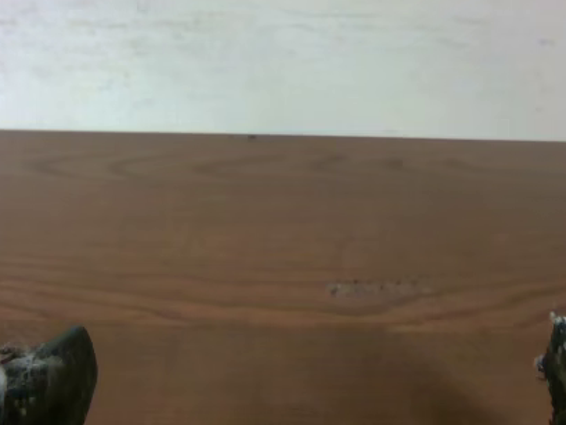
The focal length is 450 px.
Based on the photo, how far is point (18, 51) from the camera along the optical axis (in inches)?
23.47

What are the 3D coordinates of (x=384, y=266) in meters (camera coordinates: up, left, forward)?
(-0.047, -0.088, 0.385)

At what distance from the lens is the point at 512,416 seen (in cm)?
26.3

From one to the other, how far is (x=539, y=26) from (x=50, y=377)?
2.047 feet

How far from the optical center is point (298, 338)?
320 millimetres

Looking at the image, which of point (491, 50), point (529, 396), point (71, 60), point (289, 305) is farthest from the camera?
point (71, 60)

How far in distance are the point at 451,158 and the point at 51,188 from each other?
0.474 m

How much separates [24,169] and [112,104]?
14.3cm

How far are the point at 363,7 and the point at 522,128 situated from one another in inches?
10.72

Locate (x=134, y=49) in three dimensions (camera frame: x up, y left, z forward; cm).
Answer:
(20.8, 18.7, 58.2)

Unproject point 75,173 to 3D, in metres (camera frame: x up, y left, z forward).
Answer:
(0.045, 0.242, 0.540)

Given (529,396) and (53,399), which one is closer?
(53,399)

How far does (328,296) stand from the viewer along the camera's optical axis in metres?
0.355

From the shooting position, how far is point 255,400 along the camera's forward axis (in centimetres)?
27.9

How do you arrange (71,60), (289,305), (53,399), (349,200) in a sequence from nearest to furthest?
(53,399)
(289,305)
(349,200)
(71,60)

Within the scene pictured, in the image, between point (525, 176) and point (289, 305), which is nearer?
point (289, 305)

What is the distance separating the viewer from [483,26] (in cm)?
53.3

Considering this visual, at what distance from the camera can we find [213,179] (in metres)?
0.523

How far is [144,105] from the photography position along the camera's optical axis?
62.0cm

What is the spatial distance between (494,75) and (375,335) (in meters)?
0.414

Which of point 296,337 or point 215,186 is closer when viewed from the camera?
point 296,337

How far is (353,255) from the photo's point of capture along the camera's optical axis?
399 millimetres

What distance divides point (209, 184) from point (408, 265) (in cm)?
24.1
